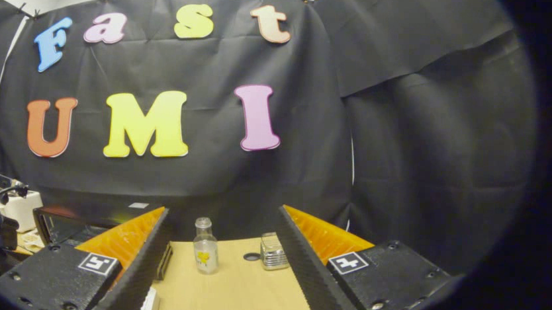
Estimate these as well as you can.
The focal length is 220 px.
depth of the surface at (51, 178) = 501 mm
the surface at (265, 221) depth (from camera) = 830 mm
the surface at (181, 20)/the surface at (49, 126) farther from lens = the surface at (181, 20)
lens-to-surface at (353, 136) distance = 914 mm
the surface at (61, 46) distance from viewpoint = 463 mm
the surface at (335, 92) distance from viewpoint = 943 mm
